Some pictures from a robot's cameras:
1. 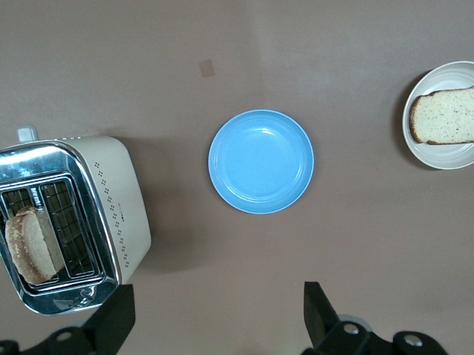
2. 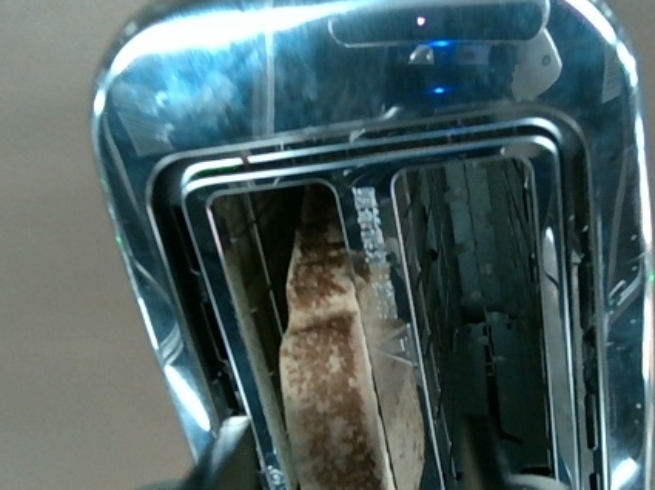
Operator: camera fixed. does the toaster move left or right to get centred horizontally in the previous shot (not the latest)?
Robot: right
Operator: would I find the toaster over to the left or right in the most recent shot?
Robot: right
